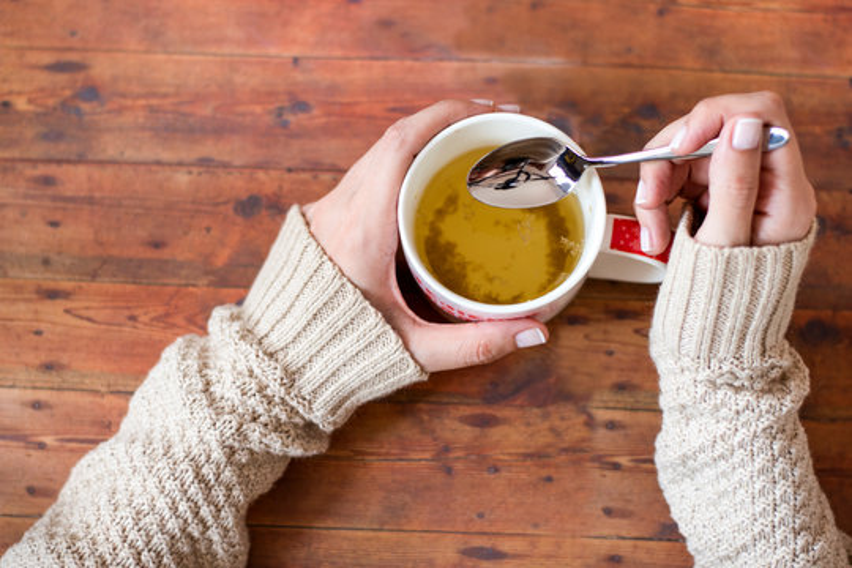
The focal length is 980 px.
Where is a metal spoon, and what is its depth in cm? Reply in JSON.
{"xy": [562, 168], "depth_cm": 41.8}
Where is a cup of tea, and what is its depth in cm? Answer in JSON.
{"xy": [502, 239], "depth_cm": 44.6}
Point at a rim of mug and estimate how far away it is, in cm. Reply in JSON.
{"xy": [521, 305], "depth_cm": 40.7}
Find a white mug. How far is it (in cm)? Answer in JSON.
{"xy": [597, 223], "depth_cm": 40.9}
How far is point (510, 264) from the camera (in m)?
0.443
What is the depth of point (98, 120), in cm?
51.3
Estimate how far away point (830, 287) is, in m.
0.493
